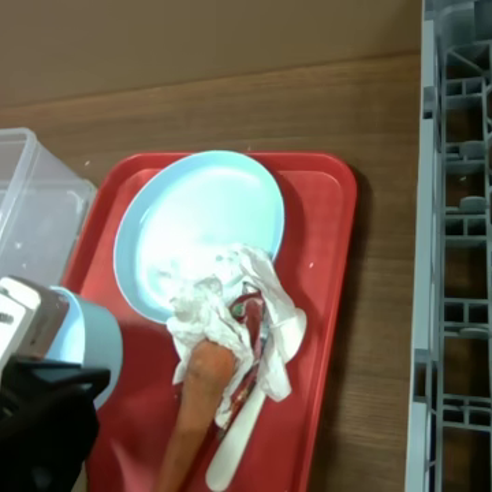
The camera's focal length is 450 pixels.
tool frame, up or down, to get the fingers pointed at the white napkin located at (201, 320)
It's down.
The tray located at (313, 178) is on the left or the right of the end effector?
Hmm, right.
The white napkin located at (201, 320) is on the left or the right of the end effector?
Hmm, left.
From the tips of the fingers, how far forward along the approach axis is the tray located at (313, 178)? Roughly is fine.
Around 14 in to go.
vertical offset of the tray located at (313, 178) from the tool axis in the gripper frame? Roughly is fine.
Go 2 in down.
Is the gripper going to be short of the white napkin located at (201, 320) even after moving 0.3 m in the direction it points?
no
